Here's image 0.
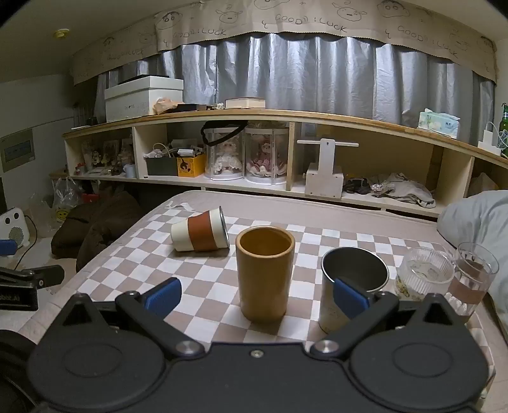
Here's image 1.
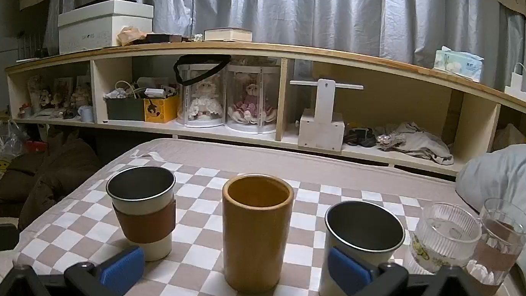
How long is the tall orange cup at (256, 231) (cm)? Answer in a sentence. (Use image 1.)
Based on the photo, the length of the tall orange cup at (256, 231) is estimated at 13.6 cm.
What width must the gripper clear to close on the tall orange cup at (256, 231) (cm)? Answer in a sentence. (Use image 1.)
The real-world width of the tall orange cup at (256, 231) is close to 6.7 cm.
